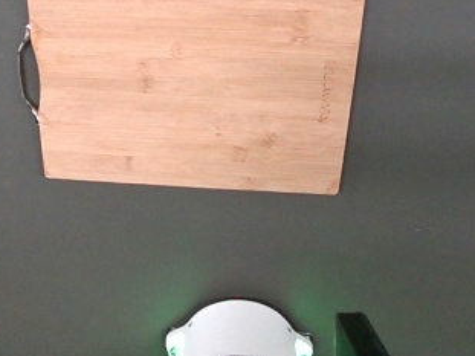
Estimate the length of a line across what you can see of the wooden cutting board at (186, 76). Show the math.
True span ≈ 32.4 cm
Edges: (38, 69), (353, 84)
Span in pixels = √((353 − 38)² + (84 − 69)²) = 315 px
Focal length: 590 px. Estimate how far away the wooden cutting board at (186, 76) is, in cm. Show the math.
Depth = focal length × true span ÷ span in pixels = 590 × 32.4 ÷ 315 = 60.7 cm
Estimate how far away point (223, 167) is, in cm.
64.9
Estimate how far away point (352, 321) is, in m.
0.142
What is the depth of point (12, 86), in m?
0.639
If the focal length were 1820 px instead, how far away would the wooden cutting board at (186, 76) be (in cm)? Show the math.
Depth = focal length × true span ÷ span in pixels = 1820 × 32.4 ÷ 315 = 187.2 cm
